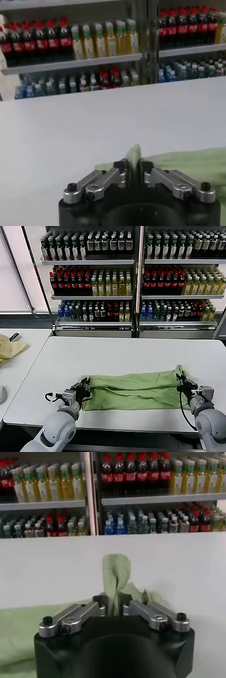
1. Give me the range from the camera to the spot at (70,61). (Unit: meters) Round it. Reply in plain English.
Roughly 1.28 meters.
2. Which of these two is further from the camera: the spot at (223,126), the spot at (116,9)? Reply in plain English.
The spot at (116,9) is farther.
3. For this image, determine the depth of the spot at (219,72). (Unit: meters) Round it. Reply in plain English.
That's 1.42 meters.
4. Which lies at the greater depth: the spot at (37,210) or the spot at (107,121)? Reply in plain English.
It's the spot at (107,121).
5. Estimate the camera's range to the spot at (205,150). (Unit: meters) Round it. Reply in plain English.
It's roughly 0.30 meters from the lens.
6. Measure how far the spot at (37,210) and the spot at (116,9) are from each other. (Unit: meters) Round it. Reply in plain English.
1.52 meters
7. How far from the spot at (223,126) is the spot at (70,61) (meters)? Round it. Reply in plain English.
My estimate is 1.08 meters.
8. What distance is there between the spot at (205,150) and the spot at (219,72) (meters)? Round it. Reply in plain English.
Around 1.32 meters, point to point.
